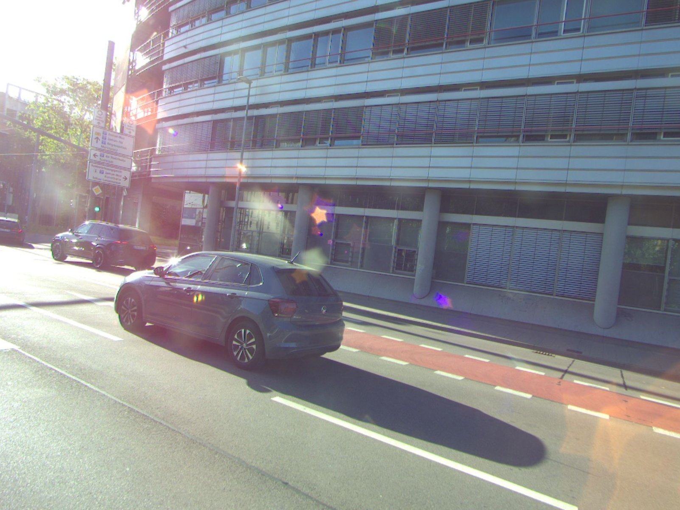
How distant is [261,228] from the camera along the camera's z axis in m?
21.1

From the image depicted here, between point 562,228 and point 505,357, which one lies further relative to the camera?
point 562,228

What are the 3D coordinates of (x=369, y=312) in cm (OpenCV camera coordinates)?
(96, 178, 1338)

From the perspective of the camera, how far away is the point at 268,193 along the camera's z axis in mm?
20801

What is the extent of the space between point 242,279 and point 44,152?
149 feet

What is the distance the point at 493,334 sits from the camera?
11.7 meters

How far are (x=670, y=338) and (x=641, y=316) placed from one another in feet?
3.04

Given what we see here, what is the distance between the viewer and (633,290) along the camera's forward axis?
12723mm

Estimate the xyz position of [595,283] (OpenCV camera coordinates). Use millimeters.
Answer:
(8234, 884, 13081)

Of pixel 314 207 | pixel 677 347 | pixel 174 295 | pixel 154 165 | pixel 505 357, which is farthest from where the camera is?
pixel 154 165

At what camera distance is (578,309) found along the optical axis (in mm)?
13085

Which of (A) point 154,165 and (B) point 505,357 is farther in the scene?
(A) point 154,165

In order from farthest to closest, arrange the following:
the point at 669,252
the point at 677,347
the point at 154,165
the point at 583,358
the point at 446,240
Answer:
the point at 154,165 → the point at 446,240 → the point at 669,252 → the point at 677,347 → the point at 583,358

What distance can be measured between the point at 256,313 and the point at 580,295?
470 inches

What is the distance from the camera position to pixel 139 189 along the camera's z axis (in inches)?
1155

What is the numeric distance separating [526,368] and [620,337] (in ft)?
19.7

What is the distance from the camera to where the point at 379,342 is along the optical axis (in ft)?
29.2

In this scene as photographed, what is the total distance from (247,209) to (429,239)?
33.4ft

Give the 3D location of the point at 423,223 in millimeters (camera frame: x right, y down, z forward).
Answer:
(3116, -1105, 15434)

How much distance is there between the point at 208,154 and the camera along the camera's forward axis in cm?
2152

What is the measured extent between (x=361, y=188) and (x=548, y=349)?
31.3 feet

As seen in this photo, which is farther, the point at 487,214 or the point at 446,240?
the point at 446,240

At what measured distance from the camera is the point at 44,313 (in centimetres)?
746
